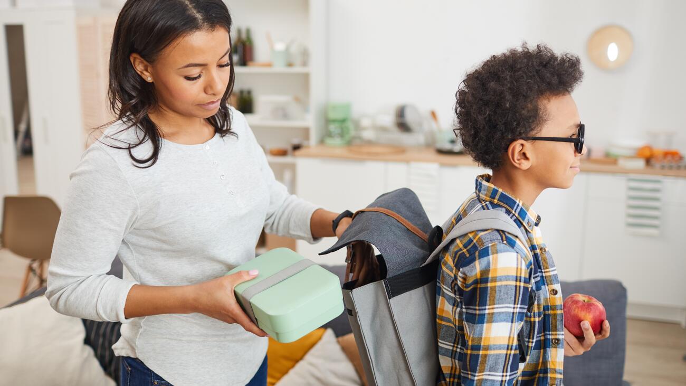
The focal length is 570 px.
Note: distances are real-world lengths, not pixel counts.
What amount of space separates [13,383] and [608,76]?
11.9 ft

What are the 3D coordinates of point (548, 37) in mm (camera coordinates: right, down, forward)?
(1351, -1020, 3721)

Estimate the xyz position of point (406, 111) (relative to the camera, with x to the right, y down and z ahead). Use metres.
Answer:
(0.44, -0.57, 3.95)

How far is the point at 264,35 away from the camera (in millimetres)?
4172

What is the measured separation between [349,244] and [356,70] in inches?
126

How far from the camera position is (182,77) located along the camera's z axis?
1013mm

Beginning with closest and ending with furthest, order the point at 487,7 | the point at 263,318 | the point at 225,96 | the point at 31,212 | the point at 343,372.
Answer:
1. the point at 263,318
2. the point at 225,96
3. the point at 343,372
4. the point at 31,212
5. the point at 487,7

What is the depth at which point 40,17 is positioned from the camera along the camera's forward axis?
14.3 ft

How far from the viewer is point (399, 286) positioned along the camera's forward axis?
3.47 feet

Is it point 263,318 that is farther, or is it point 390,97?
point 390,97

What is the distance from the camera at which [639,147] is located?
140 inches

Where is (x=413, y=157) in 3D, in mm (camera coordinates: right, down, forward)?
(451, -225, 3598)

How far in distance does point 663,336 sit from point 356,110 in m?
2.46

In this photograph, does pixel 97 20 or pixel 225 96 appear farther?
pixel 97 20

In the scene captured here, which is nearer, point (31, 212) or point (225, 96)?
point (225, 96)

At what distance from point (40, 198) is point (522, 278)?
299 centimetres

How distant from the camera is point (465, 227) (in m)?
1.06

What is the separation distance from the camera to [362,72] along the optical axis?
4090 mm

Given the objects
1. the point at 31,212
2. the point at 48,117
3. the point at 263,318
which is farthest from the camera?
the point at 48,117

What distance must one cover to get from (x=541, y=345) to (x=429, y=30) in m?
3.16

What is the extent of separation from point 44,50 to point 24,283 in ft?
6.79

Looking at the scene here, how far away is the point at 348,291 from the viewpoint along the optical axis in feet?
3.47

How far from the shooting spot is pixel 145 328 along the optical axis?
3.67ft
